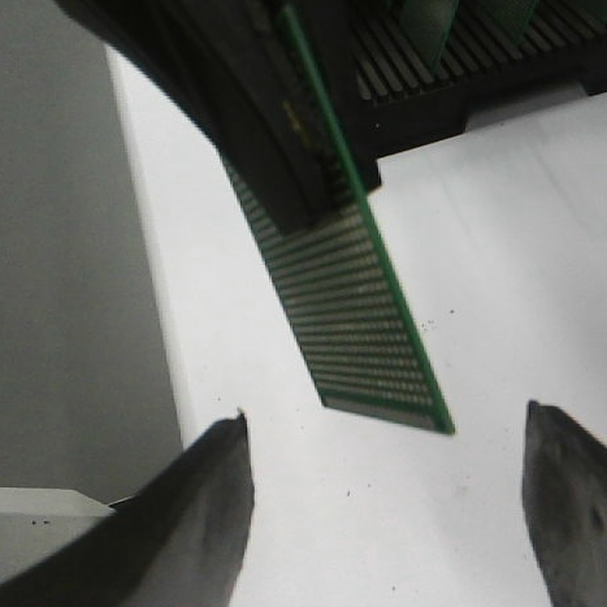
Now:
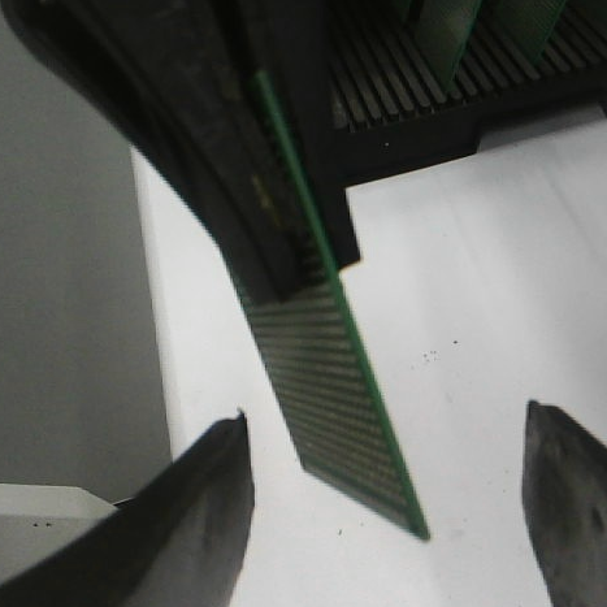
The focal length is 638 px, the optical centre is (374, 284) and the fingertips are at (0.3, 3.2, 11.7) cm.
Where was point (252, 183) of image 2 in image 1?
[284, 109]
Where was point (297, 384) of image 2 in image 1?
[320, 317]
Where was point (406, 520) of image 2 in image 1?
[431, 420]
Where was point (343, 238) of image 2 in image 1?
[366, 163]
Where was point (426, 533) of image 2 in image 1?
[450, 427]
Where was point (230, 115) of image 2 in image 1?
[261, 44]
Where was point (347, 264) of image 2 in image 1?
[371, 188]
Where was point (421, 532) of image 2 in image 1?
[446, 427]
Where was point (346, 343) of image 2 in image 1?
[373, 259]
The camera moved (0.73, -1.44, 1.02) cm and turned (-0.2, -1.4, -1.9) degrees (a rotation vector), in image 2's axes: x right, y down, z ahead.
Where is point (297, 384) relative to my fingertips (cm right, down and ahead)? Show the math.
Match in image 1: (320, 317)
Lens distortion: small
Without the rotation = (320, 317) rotated by (0.2, 1.4, 1.9) degrees = (335, 313)
Disparity in y = 313 − 384 = -71 px
Pixels from centre = 313 − 284 = 29 px
Depth = (focal length × move down − pixels from centre × move ahead) / disparity = (638 × (-1.44) − 29 × 1.02) / (-71) = (-918.72 − 29.58) / (-71) = -948.3 / (-71) = 13.4 cm
Right of the camera = (x − centre x) × depth / focal length = (297 − 374) × 13.4 / 638 = -1.6 cm
Down from the camera = (y − centre y) × depth / focal length = (384 − 284) × 13.4 / 638 = 2.1 cm
Offset = (right, down, depth) − fingertips = (-1.6, 2.1, 13.4) − (0.3, 3.2, 11.7) = (-1.9, -1.1, 1.7) cm
Would closing now pinch that exact spot? no
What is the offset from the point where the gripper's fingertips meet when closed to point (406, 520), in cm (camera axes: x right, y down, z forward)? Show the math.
Match in image 1: (431, 420)
Lens distortion: small
Without the rotation = (431, 420) rotated by (0.2, 1.4, 1.9) degrees = (442, 420)
Disparity in y = 420 − 520 = -100 px
Pixels from centre = 420 − 284 = 136 px
Depth = (focal length × move down − pixels from centre × move ahead) / disparity = (638 × (-1.44) − 136 × 1.02) / (-100) = (-918.72 − 138.72) / (-100) = -1057.44 / (-100) = 10.6 cm
Right of the camera = (x − centre x) × depth / focal length = (406 − 374) × 10.6 / 638 = 0.5 cm
Down from the camera = (y − centre y) × depth / focal length = (520 − 284) × 10.6 / 638 = 3.9 cm
Offset = (right, down, depth) − fingertips = (0.5, 3.9, 10.6) − (0.3, 3.2, 11.7) = (0.2, 0.7, -1.1) cm
Would closing now pinch that exact spot? yes
